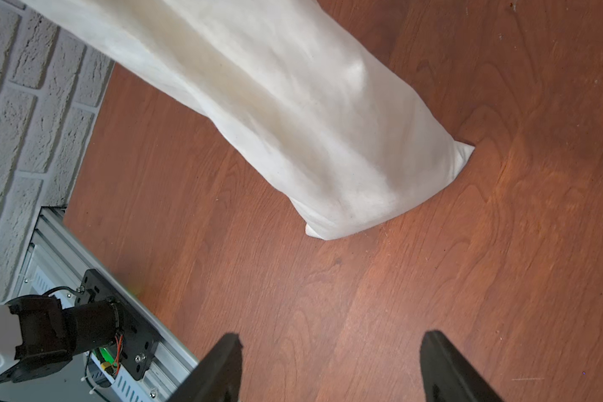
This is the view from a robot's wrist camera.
Prompt: How far do I shift left or right to line up with the cream cloth sack? Give it in meters.
Response: Left 0.049 m

Prompt: In the tool frame, what's the up/down move from the current aim to the cream cloth sack? Give it in meters.
Response: Up 0.094 m

Prompt: How far must I push the gripper forward so the fingertips line up with the cream cloth sack? Give it in meters.
Response: 0.057 m

